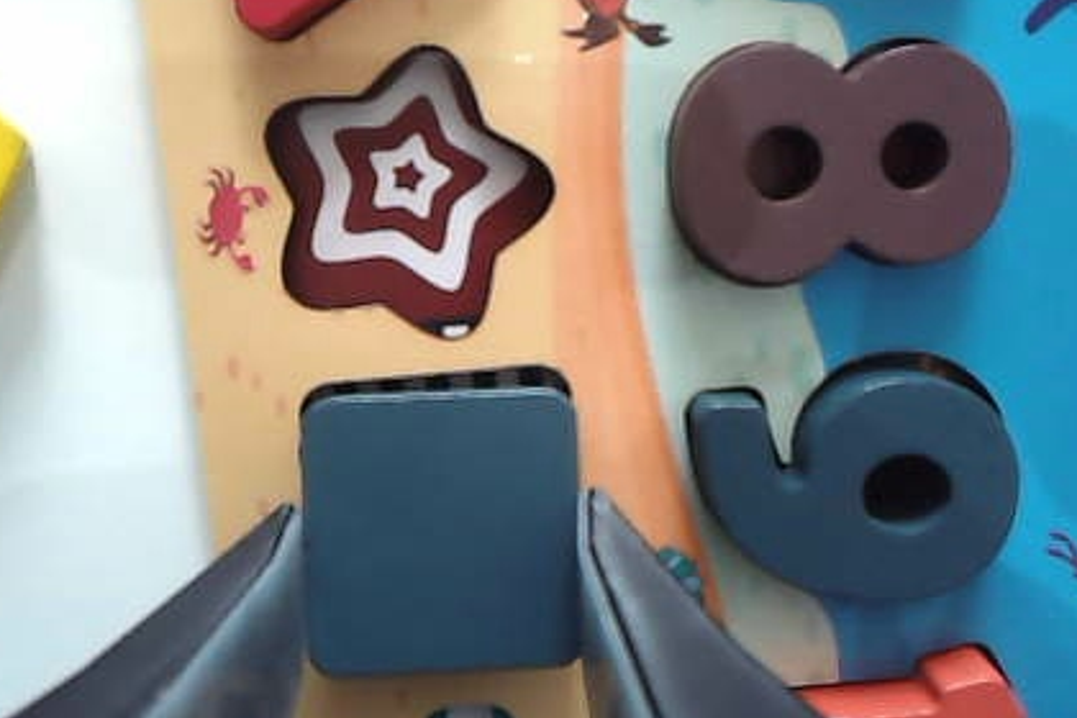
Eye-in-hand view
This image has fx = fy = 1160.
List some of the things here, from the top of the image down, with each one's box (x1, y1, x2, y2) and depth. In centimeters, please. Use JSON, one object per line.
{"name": "brown number eight block", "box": [669, 41, 1013, 285], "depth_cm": 13.7}
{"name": "dark blue number block", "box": [687, 354, 1018, 600], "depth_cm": 14.4}

